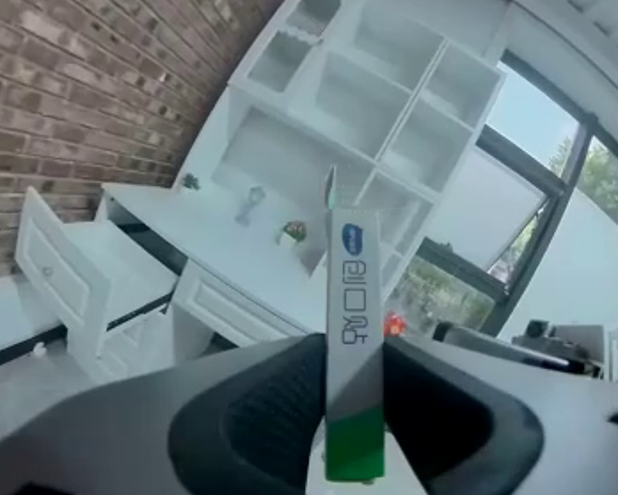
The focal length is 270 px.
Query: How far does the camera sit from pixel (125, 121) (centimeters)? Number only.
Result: 79.2
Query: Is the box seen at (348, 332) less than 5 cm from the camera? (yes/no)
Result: no
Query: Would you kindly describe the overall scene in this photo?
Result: A gripper is holding a slim carton upright in front of a desk with open shelves above it. A drawer on the left is pulled open, and a few small items, including a little potted plant, sit on the desk. Windows on the right look out onto greenery.
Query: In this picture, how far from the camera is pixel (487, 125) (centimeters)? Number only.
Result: 133.9
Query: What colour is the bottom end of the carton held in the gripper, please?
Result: Green.
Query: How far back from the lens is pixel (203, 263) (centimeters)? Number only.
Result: 71.7
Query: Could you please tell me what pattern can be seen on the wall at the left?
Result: The wall has a brick pattern, with rows of brownish bricks separated by lighter joints.
